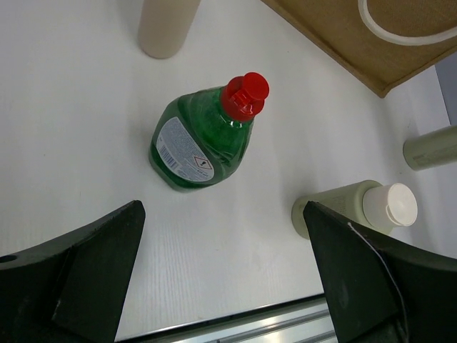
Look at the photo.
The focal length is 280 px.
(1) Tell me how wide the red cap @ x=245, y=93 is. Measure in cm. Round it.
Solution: 3 cm
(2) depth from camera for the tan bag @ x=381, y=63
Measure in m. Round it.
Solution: 0.51 m
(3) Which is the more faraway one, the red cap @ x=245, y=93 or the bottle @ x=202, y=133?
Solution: the bottle
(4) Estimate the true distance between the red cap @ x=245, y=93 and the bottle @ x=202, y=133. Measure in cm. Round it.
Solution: 6 cm
